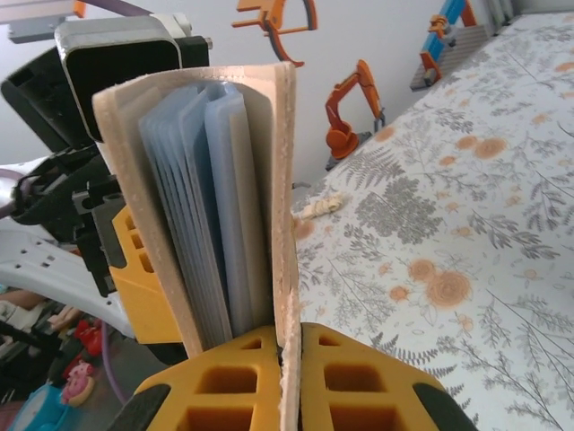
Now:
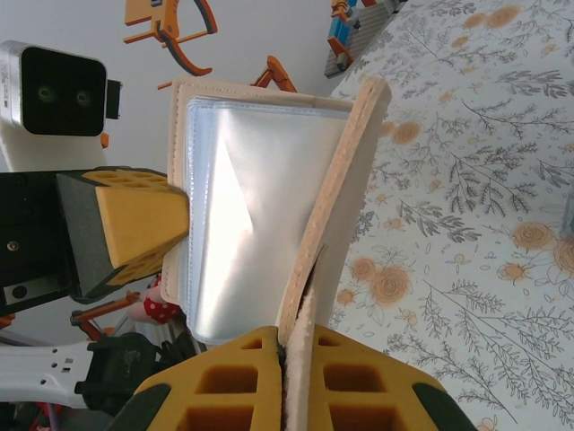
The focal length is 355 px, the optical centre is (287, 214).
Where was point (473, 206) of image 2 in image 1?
[554, 226]
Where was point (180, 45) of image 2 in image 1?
[280, 36]
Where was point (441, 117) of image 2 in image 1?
[531, 137]
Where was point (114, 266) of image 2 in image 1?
moved
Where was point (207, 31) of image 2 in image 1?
[308, 27]
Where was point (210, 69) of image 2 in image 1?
[302, 63]
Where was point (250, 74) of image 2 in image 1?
[339, 75]
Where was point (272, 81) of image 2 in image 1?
[357, 84]
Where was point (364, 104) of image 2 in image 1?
moved
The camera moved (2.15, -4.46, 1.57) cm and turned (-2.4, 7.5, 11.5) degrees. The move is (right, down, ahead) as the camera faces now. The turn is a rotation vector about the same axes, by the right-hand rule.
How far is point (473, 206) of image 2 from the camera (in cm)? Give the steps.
Same point in image 1: (554, 226)
Lens distortion: small
With the camera's turn undone = (554, 226) rotated by (2.4, -7.5, -11.5) degrees = (484, 166)
Shift in y = 166 - 206 = -40 px
Pixels from centre = 166 - 214 = -48 px
Depth = (focal length * move down - pixels from centre * move ahead) / shift = (355 * (-4.46) - (-48) * 1.57) / (-40) = (-1583.3 - (-75.36)) / (-40) = -1507.94 / (-40) = 37.7 cm
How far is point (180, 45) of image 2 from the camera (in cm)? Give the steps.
Same point in image 1: (280, 36)
Lens distortion: small
With the camera's turn undone = (280, 36) rotated by (2.4, -7.5, -11.5) degrees = (194, 24)
Shift in y = 24 - 45 = -21 px
Pixels from centre = 24 - 214 = -190 px
Depth = (focal length * move down - pixels from centre * move ahead) / shift = (355 * (-4.46) - (-190) * 1.57) / (-21) = (-1583.3 - (-298.3)) / (-21) = -1285 / (-21) = 61.2 cm
